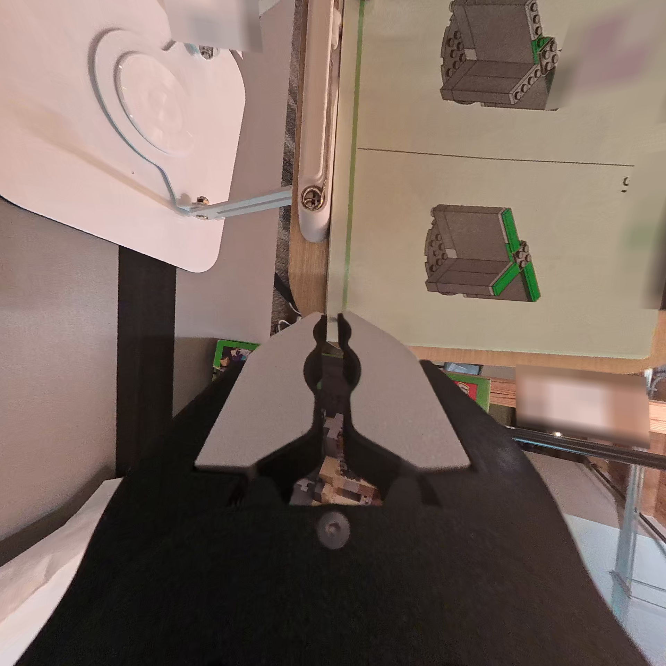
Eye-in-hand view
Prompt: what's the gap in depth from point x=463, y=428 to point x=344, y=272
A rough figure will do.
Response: 3 inches

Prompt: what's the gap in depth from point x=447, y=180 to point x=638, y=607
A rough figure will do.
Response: 114 inches

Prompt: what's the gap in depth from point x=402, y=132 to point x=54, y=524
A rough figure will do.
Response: 2 inches

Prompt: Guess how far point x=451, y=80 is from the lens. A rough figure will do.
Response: 5 inches

